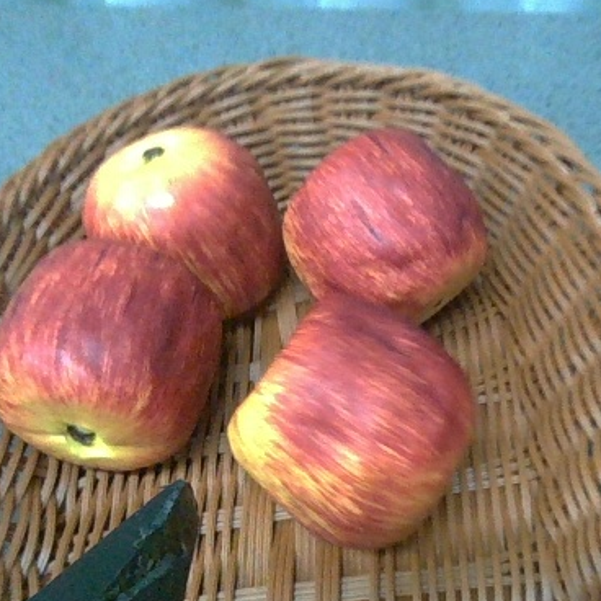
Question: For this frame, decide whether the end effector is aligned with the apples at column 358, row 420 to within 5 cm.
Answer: yes

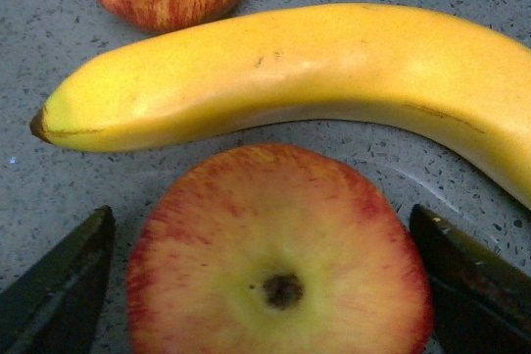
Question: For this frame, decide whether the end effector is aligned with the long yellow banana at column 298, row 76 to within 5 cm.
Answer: yes

